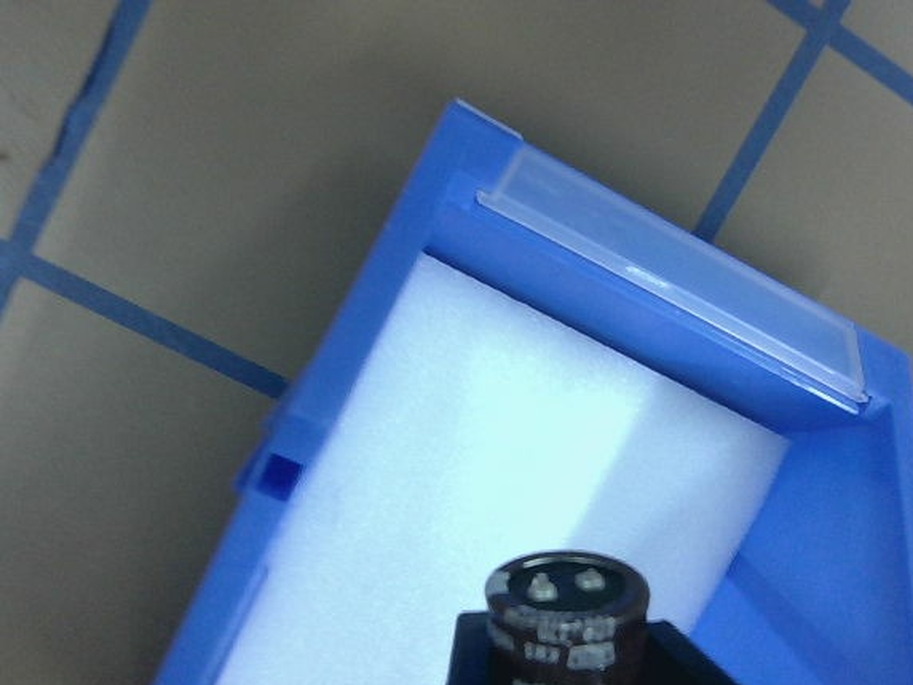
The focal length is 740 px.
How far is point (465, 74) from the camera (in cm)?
31.1
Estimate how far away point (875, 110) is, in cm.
33.3
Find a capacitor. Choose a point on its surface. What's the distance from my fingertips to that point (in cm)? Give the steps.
Where the fingertips would meet: pixel (570, 655), depth ≈ 16.0 cm
Capacitor: pixel (565, 607), depth ≈ 13.7 cm
Forward = object depth - fingertip depth = 13.7 - 16.0 = -2.3 cm
Right of the fingertips ≈ -0.2 cm
Down from the fingertips ≈ -1.7 cm
Total distance = √(forward² + right² + down²) = √((-2.3)² + (-0.2)² + (-1.7)²) = 2.9 cm
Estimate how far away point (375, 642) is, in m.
0.32
